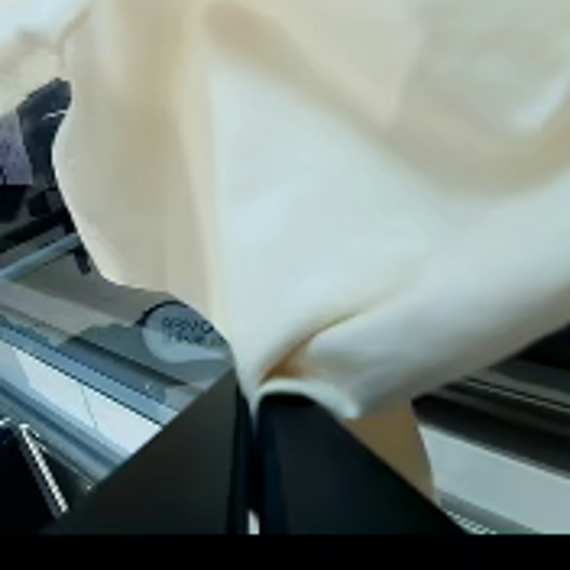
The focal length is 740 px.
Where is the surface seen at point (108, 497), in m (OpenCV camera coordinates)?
(-0.025, 0.030, 0.104)

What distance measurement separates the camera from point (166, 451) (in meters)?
0.120

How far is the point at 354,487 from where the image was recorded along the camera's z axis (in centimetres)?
10.9

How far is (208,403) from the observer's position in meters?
0.140

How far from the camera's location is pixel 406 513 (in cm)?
10.3

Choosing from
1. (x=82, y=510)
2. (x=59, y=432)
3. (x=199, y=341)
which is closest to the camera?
(x=82, y=510)

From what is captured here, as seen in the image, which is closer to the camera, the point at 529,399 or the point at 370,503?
the point at 370,503

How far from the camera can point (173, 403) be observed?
37.1 cm

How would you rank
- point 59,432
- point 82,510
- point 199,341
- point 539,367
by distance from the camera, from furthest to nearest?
1. point 59,432
2. point 199,341
3. point 539,367
4. point 82,510

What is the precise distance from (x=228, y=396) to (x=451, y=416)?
3.94 inches

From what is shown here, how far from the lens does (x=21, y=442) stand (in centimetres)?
55.6

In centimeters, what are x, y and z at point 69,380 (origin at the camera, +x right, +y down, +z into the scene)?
(-13.6, 6.0, 46.0)

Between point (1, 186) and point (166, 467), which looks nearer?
point (166, 467)

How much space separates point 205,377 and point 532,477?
0.542ft

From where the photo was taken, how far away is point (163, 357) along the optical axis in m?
0.361

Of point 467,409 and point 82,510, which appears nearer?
point 82,510

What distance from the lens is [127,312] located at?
37.3cm

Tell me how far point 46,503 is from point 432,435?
1.459 feet

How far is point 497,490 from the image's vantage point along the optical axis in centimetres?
21.6

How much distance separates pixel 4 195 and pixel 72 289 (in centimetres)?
7.6

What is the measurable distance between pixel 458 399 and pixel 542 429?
1.02 inches

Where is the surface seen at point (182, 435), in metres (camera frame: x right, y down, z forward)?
(-0.018, 0.026, 0.126)

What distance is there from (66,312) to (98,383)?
5.2 cm
